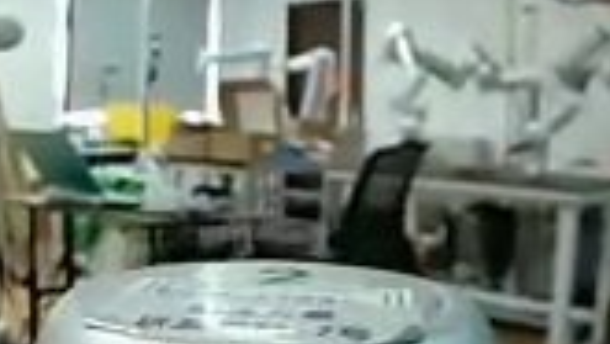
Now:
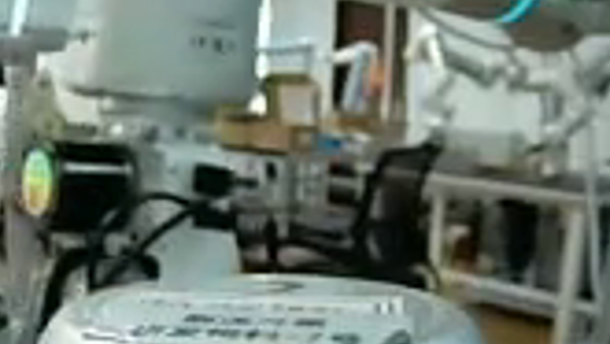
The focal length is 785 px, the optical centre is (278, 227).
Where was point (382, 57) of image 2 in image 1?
[339, 63]
